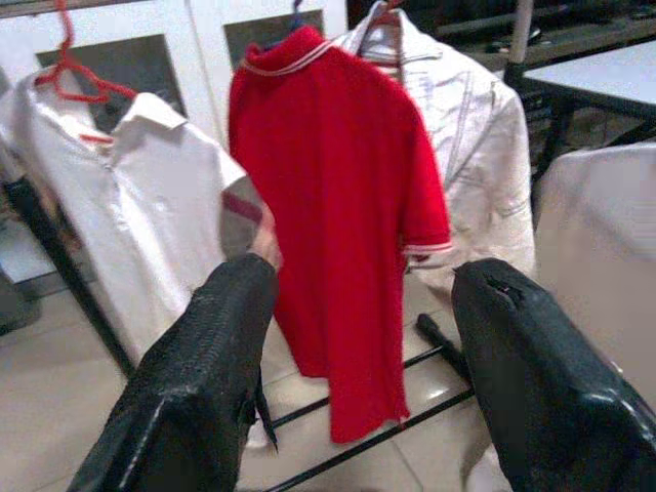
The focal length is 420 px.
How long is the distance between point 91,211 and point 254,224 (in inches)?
9.06

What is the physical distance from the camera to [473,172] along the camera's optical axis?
59.6 centimetres

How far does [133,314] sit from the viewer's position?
0.584m

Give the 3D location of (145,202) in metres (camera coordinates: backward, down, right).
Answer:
(-0.473, -0.048, -0.209)

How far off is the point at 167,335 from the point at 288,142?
19.98 inches

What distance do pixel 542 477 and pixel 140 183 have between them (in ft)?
1.556

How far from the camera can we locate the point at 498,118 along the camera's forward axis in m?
0.543

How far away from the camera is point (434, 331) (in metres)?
1.144

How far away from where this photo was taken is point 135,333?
1.978 ft

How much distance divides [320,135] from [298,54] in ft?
0.310

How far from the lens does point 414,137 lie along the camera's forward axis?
44.6cm

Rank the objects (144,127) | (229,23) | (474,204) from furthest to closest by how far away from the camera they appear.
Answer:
(229,23)
(474,204)
(144,127)

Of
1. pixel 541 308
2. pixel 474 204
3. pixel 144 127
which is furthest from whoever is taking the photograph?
pixel 474 204

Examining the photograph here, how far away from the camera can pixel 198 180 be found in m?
0.428

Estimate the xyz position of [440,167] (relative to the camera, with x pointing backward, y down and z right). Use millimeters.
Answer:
(-567, -104, 148)

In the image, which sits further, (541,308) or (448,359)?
(448,359)

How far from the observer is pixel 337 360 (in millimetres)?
679

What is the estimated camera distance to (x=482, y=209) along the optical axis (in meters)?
0.622

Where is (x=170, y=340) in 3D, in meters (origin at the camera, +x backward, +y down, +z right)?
(-0.068, 0.015, -0.026)

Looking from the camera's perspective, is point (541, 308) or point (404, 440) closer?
point (541, 308)

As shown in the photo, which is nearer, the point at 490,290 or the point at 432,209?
the point at 490,290

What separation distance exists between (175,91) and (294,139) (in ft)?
1.908

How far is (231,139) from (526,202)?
436 millimetres
